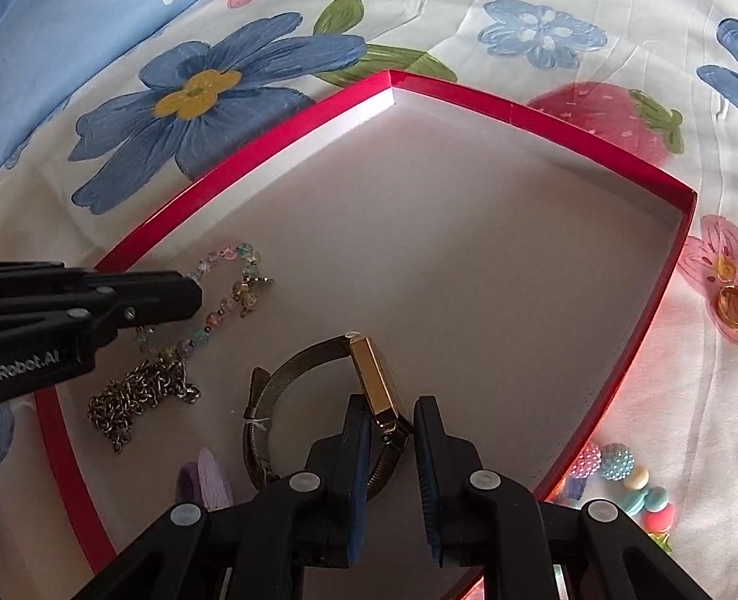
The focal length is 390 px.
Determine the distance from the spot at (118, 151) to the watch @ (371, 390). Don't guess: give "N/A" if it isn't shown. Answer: ~30 cm
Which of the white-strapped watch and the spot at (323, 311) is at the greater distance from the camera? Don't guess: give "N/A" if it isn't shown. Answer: N/A
